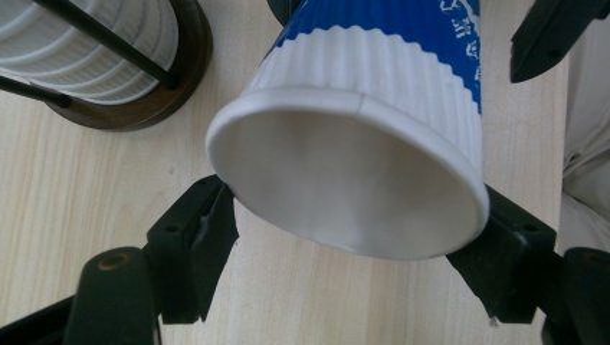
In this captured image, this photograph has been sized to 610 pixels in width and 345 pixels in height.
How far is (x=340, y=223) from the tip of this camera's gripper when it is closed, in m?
0.020

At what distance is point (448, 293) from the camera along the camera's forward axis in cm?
18.1

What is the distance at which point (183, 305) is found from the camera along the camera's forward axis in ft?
0.236

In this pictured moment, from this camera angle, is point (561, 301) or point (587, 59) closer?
point (561, 301)

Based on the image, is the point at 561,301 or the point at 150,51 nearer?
the point at 561,301

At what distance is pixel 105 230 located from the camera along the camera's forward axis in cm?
18.7

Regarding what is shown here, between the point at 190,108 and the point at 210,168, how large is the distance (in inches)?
1.55

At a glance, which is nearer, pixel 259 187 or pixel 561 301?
pixel 561 301

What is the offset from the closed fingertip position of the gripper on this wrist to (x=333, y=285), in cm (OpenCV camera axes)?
(0.7, 5.9, 6.9)

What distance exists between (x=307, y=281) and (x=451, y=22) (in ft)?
0.514

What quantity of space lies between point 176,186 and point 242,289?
0.073 meters

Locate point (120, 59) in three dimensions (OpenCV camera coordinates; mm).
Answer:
(-87, -53, 145)

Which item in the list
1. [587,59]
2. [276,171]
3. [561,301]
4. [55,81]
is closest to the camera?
[561,301]

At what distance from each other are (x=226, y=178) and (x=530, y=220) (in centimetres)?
7.3

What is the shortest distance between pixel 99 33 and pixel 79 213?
0.122 m

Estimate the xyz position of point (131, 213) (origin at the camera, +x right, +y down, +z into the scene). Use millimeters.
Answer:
(-105, 25, 188)

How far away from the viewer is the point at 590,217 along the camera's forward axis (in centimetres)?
27.8

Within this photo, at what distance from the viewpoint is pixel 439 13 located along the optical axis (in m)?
0.060

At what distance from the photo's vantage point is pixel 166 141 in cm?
19.0

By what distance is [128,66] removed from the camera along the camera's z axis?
0.152 m

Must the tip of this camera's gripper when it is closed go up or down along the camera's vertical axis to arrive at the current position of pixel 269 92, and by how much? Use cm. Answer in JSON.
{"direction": "up", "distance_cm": 2.2}

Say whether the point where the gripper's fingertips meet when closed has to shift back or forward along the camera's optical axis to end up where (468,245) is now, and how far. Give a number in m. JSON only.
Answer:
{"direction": "back", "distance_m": 0.033}

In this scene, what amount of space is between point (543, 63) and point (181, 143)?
176 millimetres

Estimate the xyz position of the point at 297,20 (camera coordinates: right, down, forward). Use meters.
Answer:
(-0.002, -0.032, 0.066)

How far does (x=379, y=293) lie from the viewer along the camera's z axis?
182 millimetres

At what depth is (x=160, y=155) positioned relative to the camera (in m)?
0.189

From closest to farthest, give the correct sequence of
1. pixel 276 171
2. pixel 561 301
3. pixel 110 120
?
pixel 561 301 < pixel 276 171 < pixel 110 120
